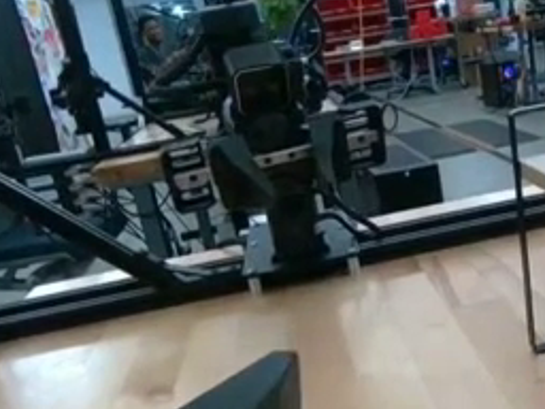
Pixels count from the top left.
depth from camera for the surface at 422,305
A rough figure will do.
61 centimeters

Which sits in front relative to the camera, the surface at 239,88 or the surface at 382,184?
the surface at 239,88

How much distance lies between the surface at 460,150 and the surface at 382,184, point to point? A rough figure will do.
223 centimeters

